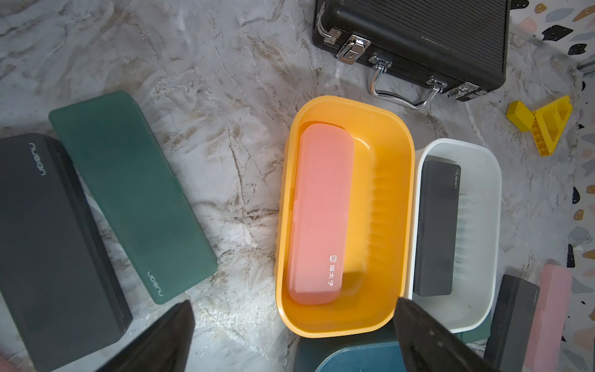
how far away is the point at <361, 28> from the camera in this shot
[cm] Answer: 24.3 centimeters
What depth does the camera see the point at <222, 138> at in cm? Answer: 25.4 centimeters
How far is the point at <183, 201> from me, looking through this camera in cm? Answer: 22.1 centimeters
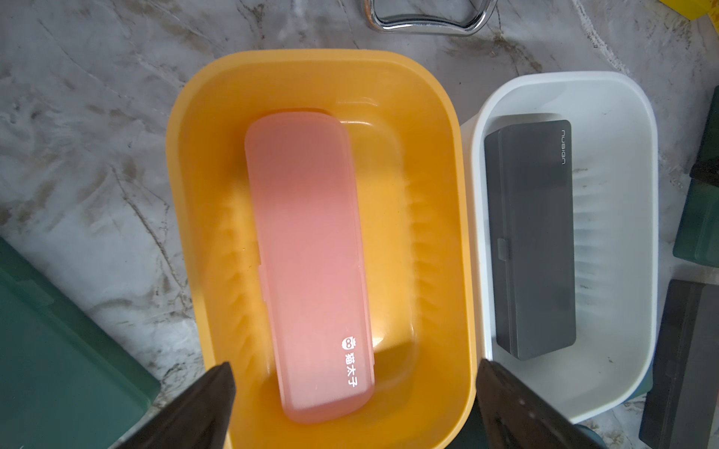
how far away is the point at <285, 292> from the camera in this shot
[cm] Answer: 18.0 centimeters
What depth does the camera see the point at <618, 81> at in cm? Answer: 17.9 centimeters
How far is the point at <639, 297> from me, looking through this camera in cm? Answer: 20.9 centimeters
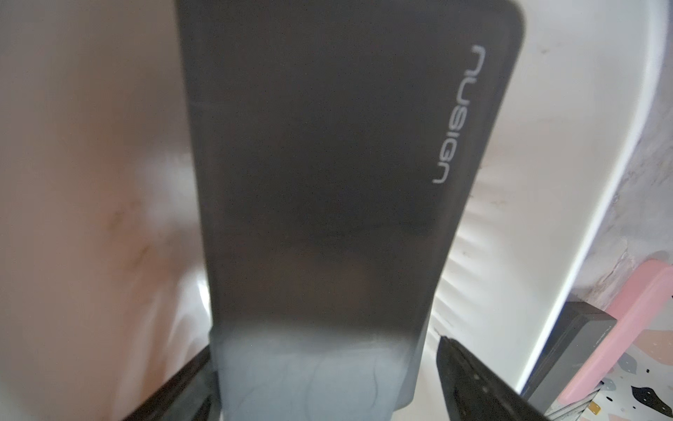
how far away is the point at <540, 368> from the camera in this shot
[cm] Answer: 24.8 centimeters
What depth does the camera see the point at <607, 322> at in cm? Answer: 24.1 centimeters
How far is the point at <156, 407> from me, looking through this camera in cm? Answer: 6.2 centimeters
